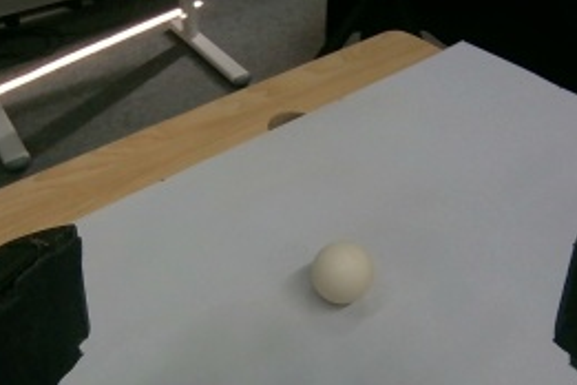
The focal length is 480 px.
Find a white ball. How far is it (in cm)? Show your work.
Location: (343, 266)
Opposite edges: (320, 250), (364, 293)
Span in the image = √((364 - 320)² + (293 - 250)²) = 62 px
Actual span ≈ 3.9 cm
Distance = focal length × actual span / span in the image = 480 × 3.9 / 62 = 30.2 cm
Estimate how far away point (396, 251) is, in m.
0.352
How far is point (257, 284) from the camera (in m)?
0.331
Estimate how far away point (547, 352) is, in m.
0.299
